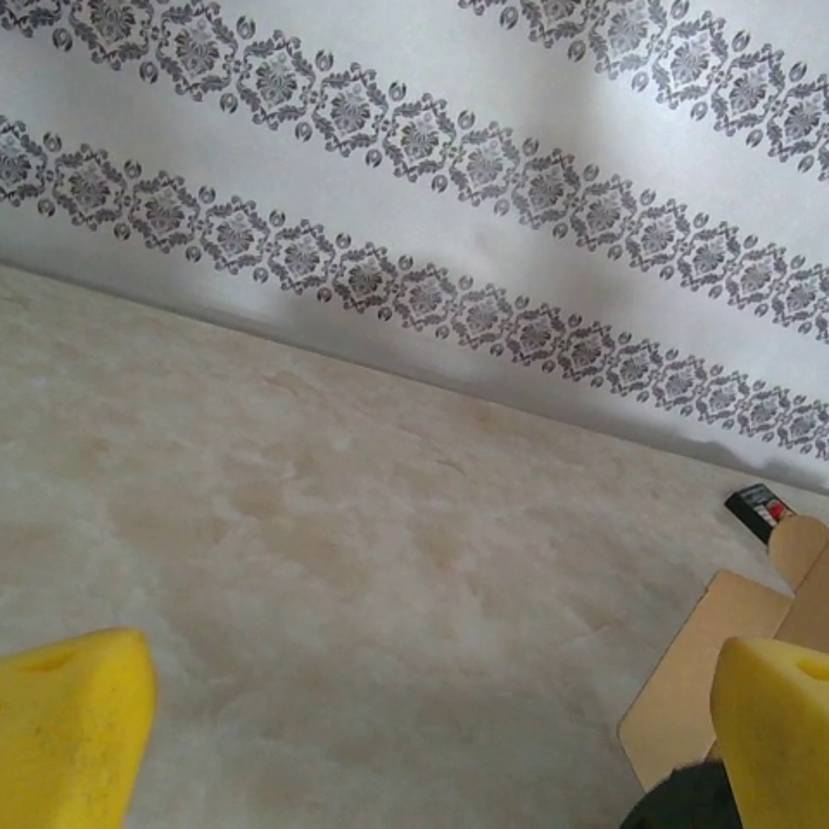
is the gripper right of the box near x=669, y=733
No.
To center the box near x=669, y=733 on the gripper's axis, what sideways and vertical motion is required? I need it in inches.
You'd move 4.8 inches to the right and 8.9 inches down.
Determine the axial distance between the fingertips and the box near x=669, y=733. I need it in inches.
Still 6.8 inches.
